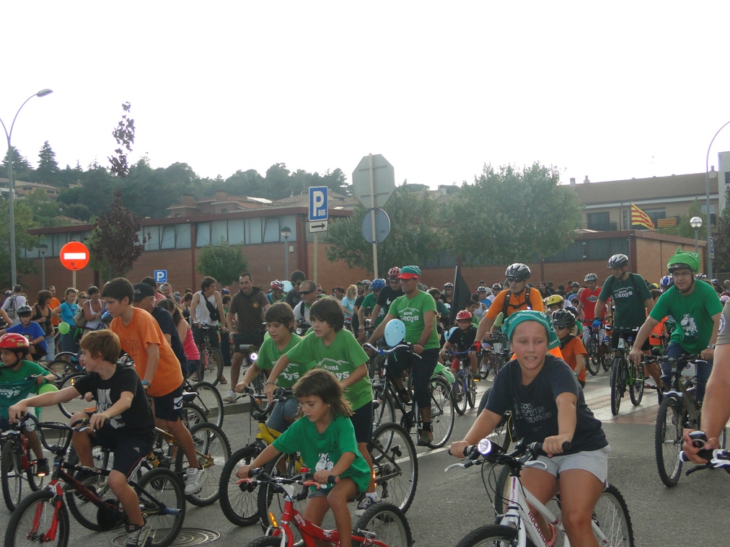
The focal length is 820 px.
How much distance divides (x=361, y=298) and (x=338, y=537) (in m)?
17.7

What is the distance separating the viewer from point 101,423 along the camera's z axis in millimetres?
4837

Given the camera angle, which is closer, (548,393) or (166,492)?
(548,393)

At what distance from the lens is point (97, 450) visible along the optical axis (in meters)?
6.14

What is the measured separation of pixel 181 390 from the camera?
6.59 meters

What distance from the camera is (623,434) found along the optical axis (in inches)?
367

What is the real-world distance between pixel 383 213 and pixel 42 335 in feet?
18.1

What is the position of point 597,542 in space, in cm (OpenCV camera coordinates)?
(104, 121, 366)

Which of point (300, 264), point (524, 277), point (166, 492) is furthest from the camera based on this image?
point (300, 264)

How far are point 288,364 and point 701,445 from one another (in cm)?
376

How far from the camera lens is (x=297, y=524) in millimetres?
3801

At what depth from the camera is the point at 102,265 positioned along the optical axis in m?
48.3

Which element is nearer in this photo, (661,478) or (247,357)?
(661,478)

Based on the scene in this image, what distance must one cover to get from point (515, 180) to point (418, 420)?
44.5 metres

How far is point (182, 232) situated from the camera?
171 ft

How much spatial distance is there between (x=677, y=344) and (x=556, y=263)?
4351 cm

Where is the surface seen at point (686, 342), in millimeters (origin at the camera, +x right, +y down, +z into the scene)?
(3098, 668, 7873)

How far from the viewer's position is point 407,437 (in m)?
6.27

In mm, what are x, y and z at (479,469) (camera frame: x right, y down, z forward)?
(1104, 1895, 7885)

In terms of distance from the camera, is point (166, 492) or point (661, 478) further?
point (661, 478)

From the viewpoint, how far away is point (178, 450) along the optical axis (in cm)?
639

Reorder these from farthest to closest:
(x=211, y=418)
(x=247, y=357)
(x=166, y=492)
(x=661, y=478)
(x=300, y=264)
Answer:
(x=300, y=264)
(x=247, y=357)
(x=211, y=418)
(x=661, y=478)
(x=166, y=492)

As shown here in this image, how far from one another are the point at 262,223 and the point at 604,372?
33596 millimetres
